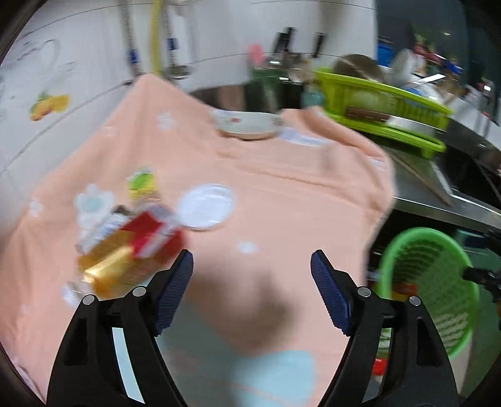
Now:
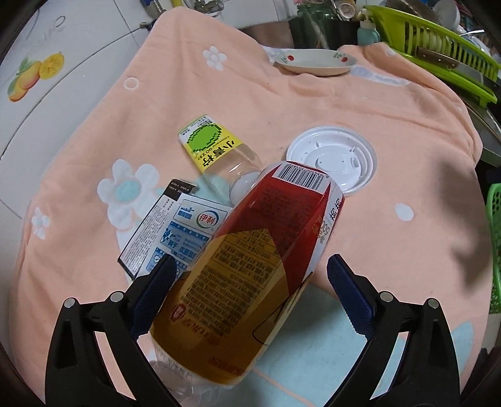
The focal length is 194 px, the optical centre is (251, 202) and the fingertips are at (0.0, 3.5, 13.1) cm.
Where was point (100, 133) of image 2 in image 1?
[84, 162]
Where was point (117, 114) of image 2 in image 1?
[96, 152]
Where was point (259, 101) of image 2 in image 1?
[188, 159]
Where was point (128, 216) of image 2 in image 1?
[90, 221]
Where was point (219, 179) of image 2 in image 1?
[139, 209]
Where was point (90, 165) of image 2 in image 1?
[74, 182]
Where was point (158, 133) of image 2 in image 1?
[119, 171]
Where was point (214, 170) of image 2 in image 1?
[137, 203]
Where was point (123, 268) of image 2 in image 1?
[79, 250]
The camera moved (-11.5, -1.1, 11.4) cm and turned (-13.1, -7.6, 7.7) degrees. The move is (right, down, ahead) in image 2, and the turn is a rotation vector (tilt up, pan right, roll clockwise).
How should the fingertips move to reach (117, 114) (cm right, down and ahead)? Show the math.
Same point in image 1: (96, 152)
Lens distortion: too large to triangulate
Estimated depth: about 20.1 cm
Right of the camera: about -18.6 cm
Down from the camera: about -12.2 cm
From the fingertips = (right, down, depth) - fingertips = (-18.6, -12.2, 20.1) - (0.0, 3.5, 13.1) = (-18.6, -15.7, 7.0) cm
Between the fingers? no
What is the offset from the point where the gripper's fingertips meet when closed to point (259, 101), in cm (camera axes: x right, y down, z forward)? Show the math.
Same point in image 1: (188, 159)
Lens distortion: too large to triangulate
Estimated depth: about 27.7 cm
Right of the camera: about 1.3 cm
Down from the camera: about -15.9 cm
From the fingertips = (right, down, depth) - fingertips = (1.3, -15.9, 27.7) - (0.0, 3.5, 13.1) = (1.3, -19.4, 14.6) cm
Between the fingers? no
